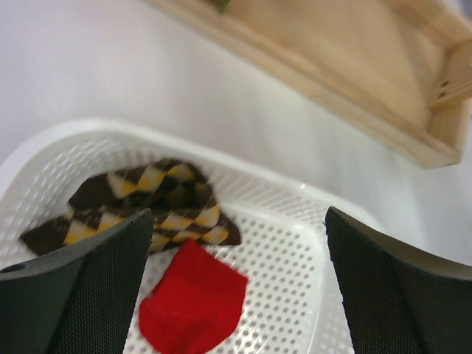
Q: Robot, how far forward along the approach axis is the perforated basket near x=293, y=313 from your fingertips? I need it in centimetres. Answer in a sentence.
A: Moving straight along its axis, the tool tip reaches the level of the perforated basket after 1.1 centimeters.
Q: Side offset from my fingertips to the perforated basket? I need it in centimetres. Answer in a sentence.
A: The TCP must translate sideways to align with the perforated basket, by 6.4 centimeters right.
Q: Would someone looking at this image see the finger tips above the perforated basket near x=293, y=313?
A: Yes.
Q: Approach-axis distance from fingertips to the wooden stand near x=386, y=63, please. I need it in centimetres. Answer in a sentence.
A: The approach depth from the fingertips to the wooden stand is about 33.4 centimeters.
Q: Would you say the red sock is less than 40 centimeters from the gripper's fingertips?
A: Yes.
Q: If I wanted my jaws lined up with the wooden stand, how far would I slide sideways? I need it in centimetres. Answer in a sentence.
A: The lateral offset of the wooden stand from the gripper fingertips is 22.6 centimeters right.
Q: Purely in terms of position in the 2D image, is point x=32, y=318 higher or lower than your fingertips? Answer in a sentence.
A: In the 2D image, point x=32, y=318 appears lower than the fingertips.
